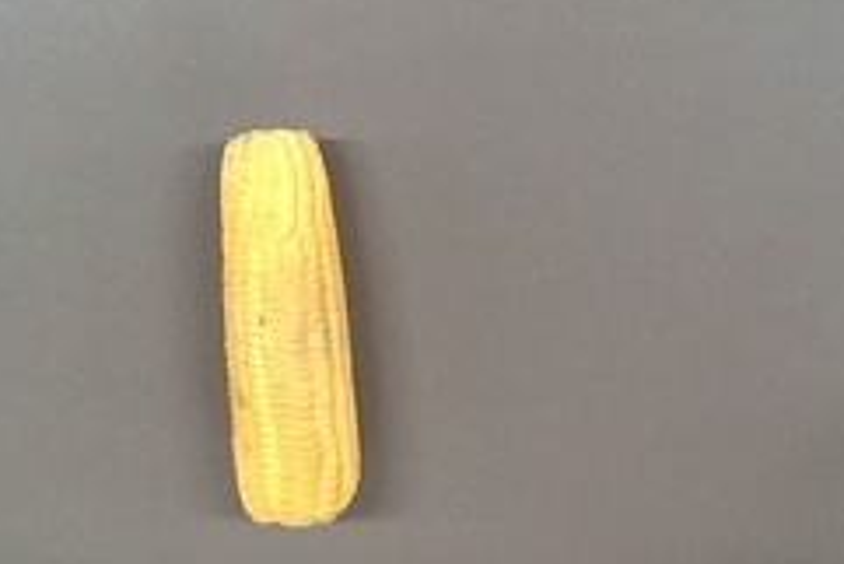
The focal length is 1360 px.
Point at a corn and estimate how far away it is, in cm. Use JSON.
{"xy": [292, 390], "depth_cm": 51.6}
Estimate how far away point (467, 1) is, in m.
0.533
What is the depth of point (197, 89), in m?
0.542
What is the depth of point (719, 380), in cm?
55.6
